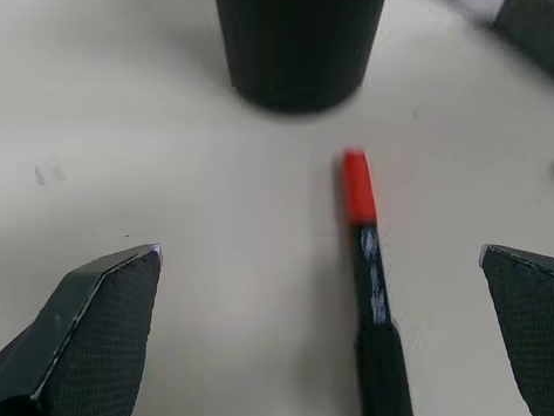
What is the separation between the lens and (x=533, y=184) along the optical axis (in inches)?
6.95

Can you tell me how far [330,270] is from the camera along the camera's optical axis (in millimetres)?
157

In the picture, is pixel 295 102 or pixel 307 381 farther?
pixel 295 102

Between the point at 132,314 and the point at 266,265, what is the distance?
0.076 meters

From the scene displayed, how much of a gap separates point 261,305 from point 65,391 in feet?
0.301

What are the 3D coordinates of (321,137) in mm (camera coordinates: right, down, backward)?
(18, -29, -191)

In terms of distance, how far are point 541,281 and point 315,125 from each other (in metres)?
0.128

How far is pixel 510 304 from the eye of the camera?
9.1cm

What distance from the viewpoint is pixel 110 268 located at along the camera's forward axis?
3.09 inches

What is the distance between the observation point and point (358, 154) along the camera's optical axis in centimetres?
17.7

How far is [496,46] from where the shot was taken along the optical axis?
223 millimetres

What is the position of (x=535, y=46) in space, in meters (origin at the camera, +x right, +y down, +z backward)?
(0.119, -0.074, -0.211)

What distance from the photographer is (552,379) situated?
0.247 ft

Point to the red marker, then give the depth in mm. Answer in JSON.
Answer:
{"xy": [373, 313], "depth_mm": 141}

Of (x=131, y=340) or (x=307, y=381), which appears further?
(x=307, y=381)

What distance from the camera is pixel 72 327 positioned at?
6.4 centimetres

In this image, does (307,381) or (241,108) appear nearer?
(307,381)
